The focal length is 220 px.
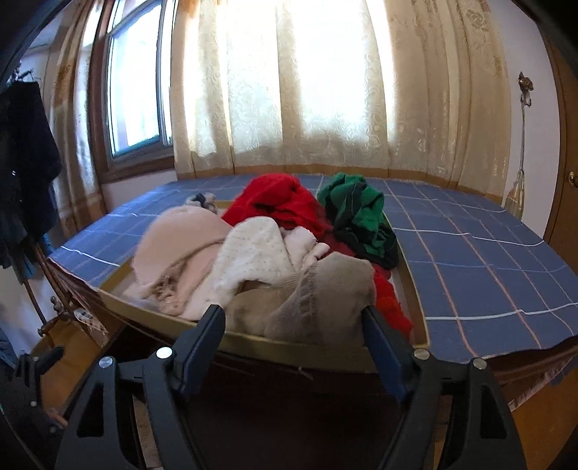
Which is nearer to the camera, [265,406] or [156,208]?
[265,406]

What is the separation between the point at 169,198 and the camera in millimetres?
532

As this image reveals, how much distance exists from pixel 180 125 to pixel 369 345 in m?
0.82

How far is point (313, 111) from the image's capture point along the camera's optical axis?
0.52 metres

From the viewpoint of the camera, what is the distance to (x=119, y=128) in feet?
2.76

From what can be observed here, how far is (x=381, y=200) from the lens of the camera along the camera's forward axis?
0.615ft

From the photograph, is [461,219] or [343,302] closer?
[343,302]

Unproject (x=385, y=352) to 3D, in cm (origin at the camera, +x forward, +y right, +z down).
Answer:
(7.6, 3.7, 4.1)

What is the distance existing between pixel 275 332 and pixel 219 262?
78mm

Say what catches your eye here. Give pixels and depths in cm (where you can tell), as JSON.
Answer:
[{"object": "blue checked cloth", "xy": [488, 260]}, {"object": "yellow tray", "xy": [296, 347], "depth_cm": 12.0}]

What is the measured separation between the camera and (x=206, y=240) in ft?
0.64

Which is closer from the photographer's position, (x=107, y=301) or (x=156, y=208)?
(x=107, y=301)

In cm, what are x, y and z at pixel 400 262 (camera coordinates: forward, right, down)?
(20.1, 10.8, 1.4)

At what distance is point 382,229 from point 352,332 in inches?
5.17

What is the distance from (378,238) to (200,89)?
705 mm

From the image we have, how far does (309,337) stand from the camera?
11.5 centimetres

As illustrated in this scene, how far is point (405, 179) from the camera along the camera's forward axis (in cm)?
55.3

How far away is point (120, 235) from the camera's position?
1.155 ft
